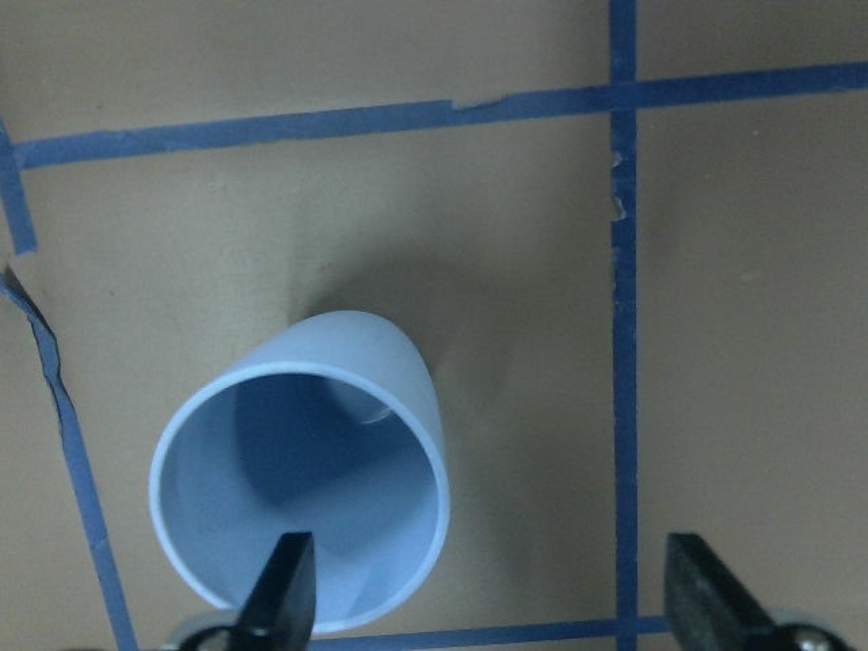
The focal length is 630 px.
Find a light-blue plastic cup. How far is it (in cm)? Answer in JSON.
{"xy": [315, 437], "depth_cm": 25.4}
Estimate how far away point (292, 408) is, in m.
0.25
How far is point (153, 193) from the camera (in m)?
0.25
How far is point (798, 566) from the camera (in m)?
0.29
